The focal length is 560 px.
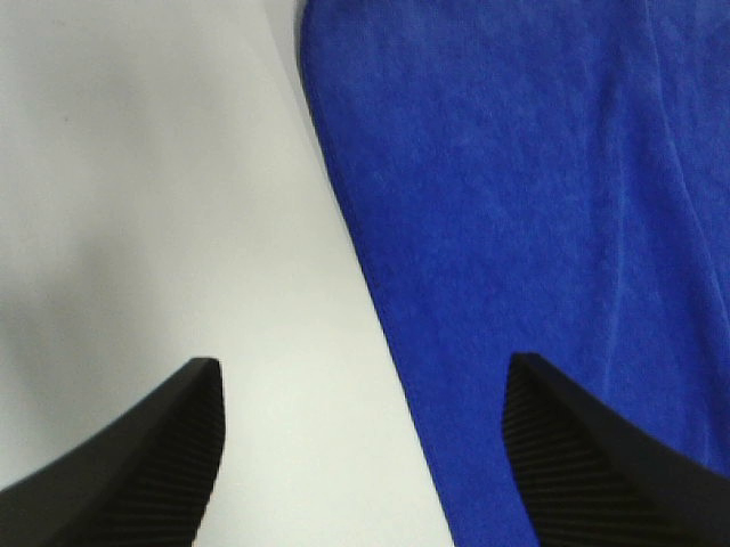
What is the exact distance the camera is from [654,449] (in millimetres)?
82

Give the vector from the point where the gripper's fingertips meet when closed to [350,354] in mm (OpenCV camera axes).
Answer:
(-5, 15, 124)

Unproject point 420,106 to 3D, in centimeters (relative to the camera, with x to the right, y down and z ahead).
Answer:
(2.5, -6.2, 24.6)

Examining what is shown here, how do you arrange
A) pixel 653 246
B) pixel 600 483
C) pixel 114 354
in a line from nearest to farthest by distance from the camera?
pixel 600 483, pixel 114 354, pixel 653 246

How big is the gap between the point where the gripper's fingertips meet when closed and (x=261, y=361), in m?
0.12

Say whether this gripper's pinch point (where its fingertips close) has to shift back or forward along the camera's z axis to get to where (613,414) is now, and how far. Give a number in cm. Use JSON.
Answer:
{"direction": "back", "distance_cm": 2.8}

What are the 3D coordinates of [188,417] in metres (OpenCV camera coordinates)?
(-0.030, 0.029, 0.097)

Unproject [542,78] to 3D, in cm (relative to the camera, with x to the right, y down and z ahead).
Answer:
(8.4, -8.0, 26.6)

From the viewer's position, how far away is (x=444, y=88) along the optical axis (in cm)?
24.9

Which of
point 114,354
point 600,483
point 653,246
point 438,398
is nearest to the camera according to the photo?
point 600,483

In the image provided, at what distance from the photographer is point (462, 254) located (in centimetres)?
26.2

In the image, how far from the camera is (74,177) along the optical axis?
198 millimetres

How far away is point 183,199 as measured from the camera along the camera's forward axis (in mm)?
213

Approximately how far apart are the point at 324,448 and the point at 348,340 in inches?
1.88

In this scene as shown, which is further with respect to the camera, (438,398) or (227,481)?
(438,398)

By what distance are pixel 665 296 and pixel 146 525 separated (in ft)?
1.00

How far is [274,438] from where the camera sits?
0.23 m

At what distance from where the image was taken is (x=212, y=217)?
0.714 feet

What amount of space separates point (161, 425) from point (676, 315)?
12.11 inches

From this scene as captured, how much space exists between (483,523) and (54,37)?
0.917ft

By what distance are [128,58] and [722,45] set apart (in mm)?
302

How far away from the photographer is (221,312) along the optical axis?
0.729ft

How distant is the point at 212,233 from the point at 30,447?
0.10 meters

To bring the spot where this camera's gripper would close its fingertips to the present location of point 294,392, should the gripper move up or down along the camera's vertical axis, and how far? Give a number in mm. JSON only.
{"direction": "down", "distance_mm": 29}

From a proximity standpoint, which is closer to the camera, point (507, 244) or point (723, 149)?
point (507, 244)

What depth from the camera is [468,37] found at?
25.1cm

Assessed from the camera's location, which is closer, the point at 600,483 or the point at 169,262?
the point at 600,483
